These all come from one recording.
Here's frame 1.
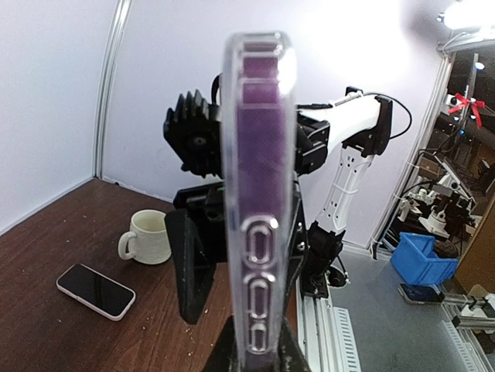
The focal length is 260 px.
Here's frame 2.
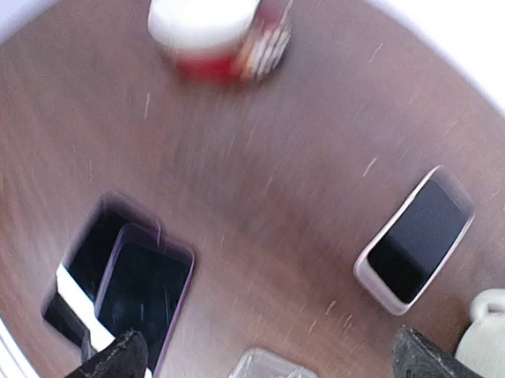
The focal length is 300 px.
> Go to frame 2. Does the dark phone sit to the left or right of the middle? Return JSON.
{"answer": "right"}
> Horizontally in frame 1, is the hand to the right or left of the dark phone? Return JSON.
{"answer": "right"}
